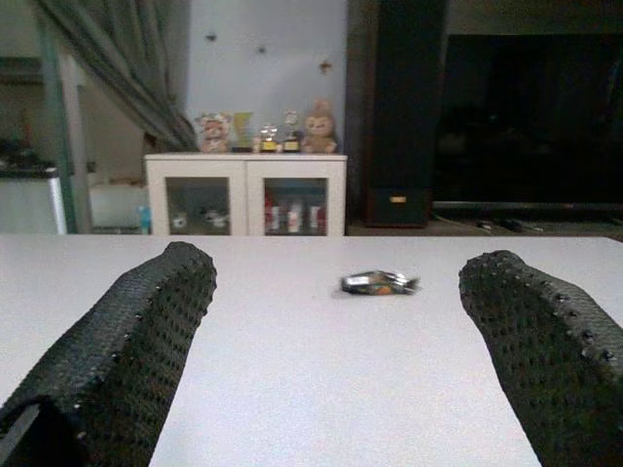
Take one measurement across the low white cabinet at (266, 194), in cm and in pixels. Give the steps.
Real size ≈ 66.8 cm
Edges: (149, 194), (345, 195)
Apparent size = √((345 − 149)² + (195 − 194)²) = 196 px
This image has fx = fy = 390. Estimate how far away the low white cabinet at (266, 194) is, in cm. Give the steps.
Distance from the camera = focal length × real size / apparent size = 390 × 66.8 / 196 = 132.9 cm
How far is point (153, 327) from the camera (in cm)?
7.1
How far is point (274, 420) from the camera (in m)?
0.342
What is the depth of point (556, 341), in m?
0.070
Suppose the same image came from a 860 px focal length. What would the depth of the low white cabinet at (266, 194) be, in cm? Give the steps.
Distance from the camera = focal length × real size / apparent size = 860 × 66.8 / 196 = 293.1 cm
